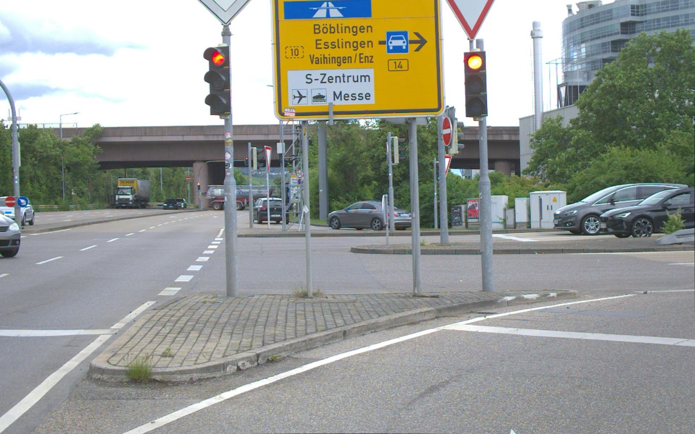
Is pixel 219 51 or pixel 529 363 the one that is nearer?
pixel 529 363

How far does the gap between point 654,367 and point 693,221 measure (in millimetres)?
20337

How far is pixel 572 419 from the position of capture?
8431 mm

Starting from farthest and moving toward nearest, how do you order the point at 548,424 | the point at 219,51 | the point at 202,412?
1. the point at 219,51
2. the point at 202,412
3. the point at 548,424

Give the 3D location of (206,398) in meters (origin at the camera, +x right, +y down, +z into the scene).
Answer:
(-1.02, 1.35, 9.07)

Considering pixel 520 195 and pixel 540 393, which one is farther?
pixel 520 195

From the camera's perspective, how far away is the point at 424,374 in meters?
10.3

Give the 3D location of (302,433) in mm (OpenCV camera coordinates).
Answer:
(-271, 1396, 7878)

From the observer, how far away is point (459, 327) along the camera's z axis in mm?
13513

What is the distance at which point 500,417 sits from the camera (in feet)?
27.6

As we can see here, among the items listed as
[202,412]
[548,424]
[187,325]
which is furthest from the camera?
[187,325]

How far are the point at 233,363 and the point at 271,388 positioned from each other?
78 centimetres

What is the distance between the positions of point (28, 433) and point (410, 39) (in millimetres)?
9652

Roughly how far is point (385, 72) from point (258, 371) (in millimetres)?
6910

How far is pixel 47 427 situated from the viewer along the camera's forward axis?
26.4 ft

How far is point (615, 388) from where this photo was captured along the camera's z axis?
9.67 metres

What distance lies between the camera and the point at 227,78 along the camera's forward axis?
16112mm

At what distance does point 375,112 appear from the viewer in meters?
16.3

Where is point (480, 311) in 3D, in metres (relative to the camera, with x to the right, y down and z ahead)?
(1.61, 1.17, 14.80)

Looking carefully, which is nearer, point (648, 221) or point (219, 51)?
point (219, 51)

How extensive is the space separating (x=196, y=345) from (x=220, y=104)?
560 centimetres

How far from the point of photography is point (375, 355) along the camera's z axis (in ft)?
37.3

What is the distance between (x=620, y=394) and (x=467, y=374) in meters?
1.44
